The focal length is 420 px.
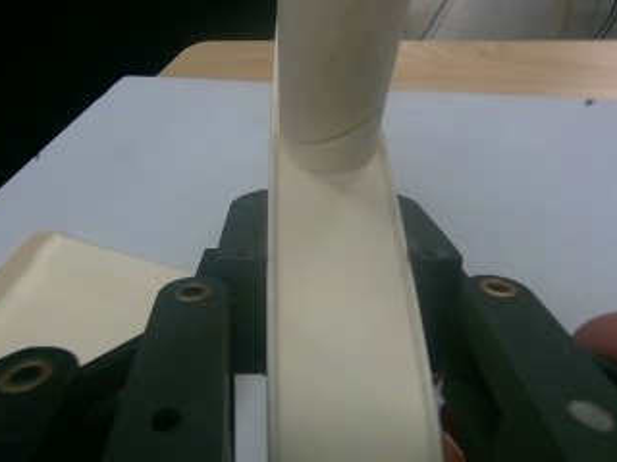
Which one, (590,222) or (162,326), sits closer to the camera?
(162,326)

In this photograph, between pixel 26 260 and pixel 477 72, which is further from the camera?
pixel 477 72

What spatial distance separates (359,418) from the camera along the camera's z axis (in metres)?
0.064

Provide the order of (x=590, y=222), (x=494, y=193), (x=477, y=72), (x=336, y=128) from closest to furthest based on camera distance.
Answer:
1. (x=336, y=128)
2. (x=590, y=222)
3. (x=494, y=193)
4. (x=477, y=72)

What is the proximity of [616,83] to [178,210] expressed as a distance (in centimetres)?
29.8

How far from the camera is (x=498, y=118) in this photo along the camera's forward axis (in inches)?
10.20

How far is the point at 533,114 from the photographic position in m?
0.254

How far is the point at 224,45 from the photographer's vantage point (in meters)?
0.455

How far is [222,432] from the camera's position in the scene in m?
0.047

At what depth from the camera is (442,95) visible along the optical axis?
0.936 feet

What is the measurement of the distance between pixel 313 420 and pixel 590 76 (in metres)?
0.327

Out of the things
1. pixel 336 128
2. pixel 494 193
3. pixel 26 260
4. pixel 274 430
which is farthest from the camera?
pixel 26 260

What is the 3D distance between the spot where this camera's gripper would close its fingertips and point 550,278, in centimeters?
12.6

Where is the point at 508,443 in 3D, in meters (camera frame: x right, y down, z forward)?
(0.027, 0.029, 0.058)

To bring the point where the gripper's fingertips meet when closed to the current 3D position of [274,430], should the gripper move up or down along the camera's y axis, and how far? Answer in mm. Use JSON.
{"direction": "down", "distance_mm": 23}

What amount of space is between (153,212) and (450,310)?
23.5 centimetres

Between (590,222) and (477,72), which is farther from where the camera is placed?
(477,72)

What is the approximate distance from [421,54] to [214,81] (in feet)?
0.587

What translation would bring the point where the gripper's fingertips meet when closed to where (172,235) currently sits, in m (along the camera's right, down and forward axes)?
(-0.088, -0.003, 0.143)

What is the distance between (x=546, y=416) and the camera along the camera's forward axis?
0.050m

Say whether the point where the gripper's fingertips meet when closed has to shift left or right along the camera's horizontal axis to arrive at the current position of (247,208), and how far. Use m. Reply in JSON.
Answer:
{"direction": "left", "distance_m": 0.018}

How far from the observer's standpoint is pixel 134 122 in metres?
0.356

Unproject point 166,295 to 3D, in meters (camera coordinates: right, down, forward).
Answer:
(-0.025, 0.011, 0.072)

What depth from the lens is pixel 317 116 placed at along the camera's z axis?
0.082 m

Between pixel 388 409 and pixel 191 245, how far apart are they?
0.201m

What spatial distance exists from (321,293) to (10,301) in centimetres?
25.1

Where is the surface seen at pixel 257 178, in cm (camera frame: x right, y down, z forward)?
(-3.4, -3.4, 27.2)
